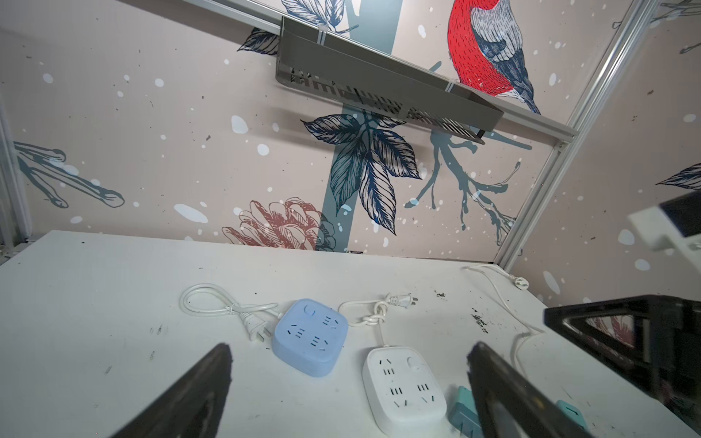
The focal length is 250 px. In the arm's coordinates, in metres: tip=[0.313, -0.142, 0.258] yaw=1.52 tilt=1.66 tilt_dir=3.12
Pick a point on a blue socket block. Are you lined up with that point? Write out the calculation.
Blue socket block: at (310, 337)
Spot straight below the gripper: below the image
Offset right in the image ≈ 0.003 m
Offset up in the image ≈ 0.203 m
Image right, in the arm's axes = (cos(yaw), sin(yaw)) = (cos(1.52), sin(1.52)) = (0.051, 0.999)
Image up, in the arm's axes = (-sin(yaw), cos(yaw)) = (-0.999, 0.051)
Move = offset right × image right + offset up × image up = 0.003 × (0.051, 0.999) + 0.203 × (-0.999, 0.051) = (-0.203, 0.013) m
Target = tip + move = (0.313, -0.142) + (-0.203, 0.013) = (0.110, -0.129) m
Distance to move = √((-0.203)² + 0.013²) = 0.203 m
Lined up (within 0.02 m)? 0.203 ≥ 0.02, so no
